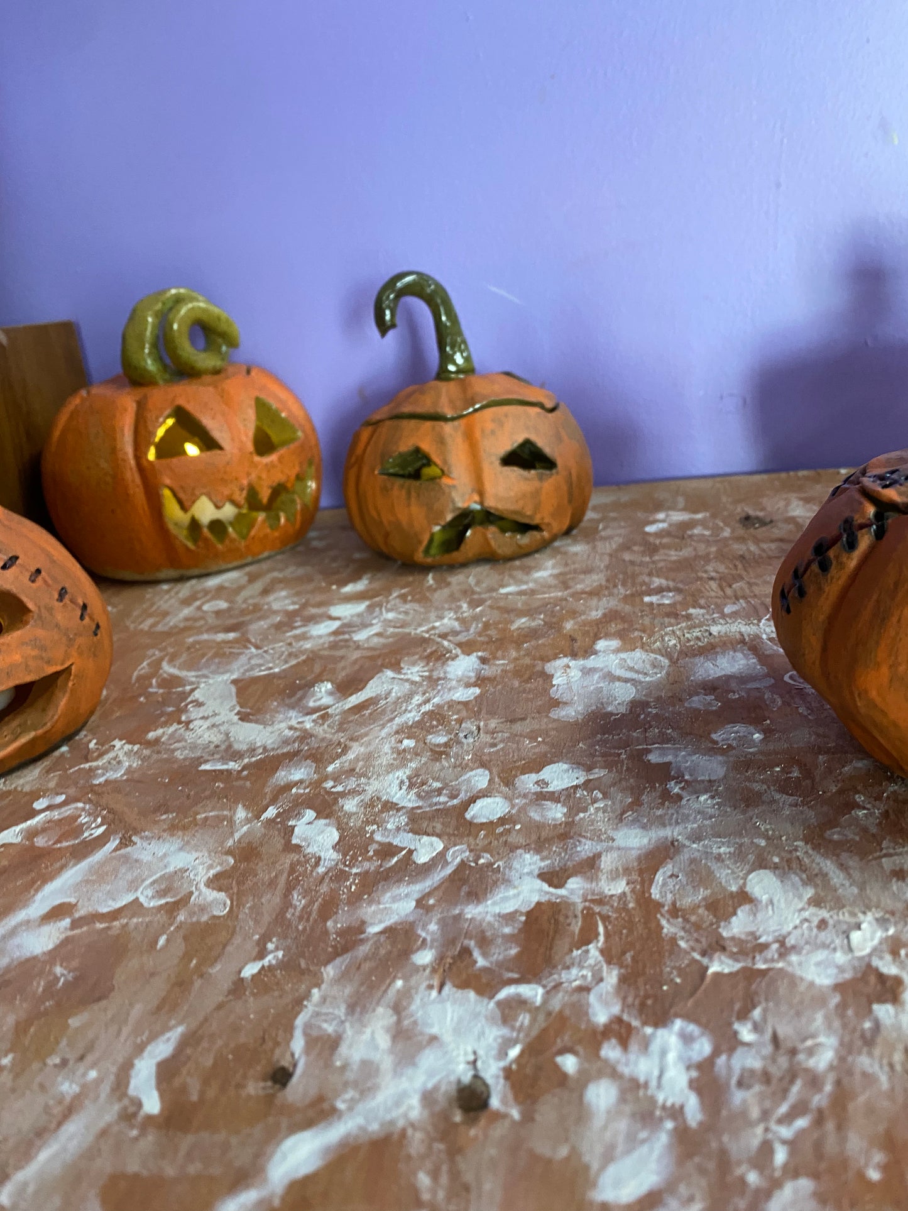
1. how far is the orange ceramic pumpkin at (181, 454) from the curly green stem at (176, 337) in real life
A) 11 cm
B) 5 cm
B
2. how far is point (548, 951) from the triangular eye cutout at (181, 437) in real life
A) 19 cm
B) 34 cm
B
3. how far is point (705, 968) from point (377, 907) in real life
A) 17 cm
B) 9 cm
B
4. What margin of depth does the orange ceramic pumpkin at (181, 454) have over point (377, 907)?
A) 23 cm
B) 88 cm
C) 45 cm
D) 172 cm
A
5. Could you estimate how far the curly green stem at (176, 337) is from the camera?
A) 33 cm
B) 57 cm
B
6. What depth would a depth sensor at the camera report for the triangular eye cutout at (181, 437)?
A) 58 cm
B) 95 cm
C) 35 cm
A
7. When you look at this picture and think about how far things are from the camera, which would you say is nearer, point (548, 951) or point (241, 436)?
A) point (548, 951)
B) point (241, 436)
A
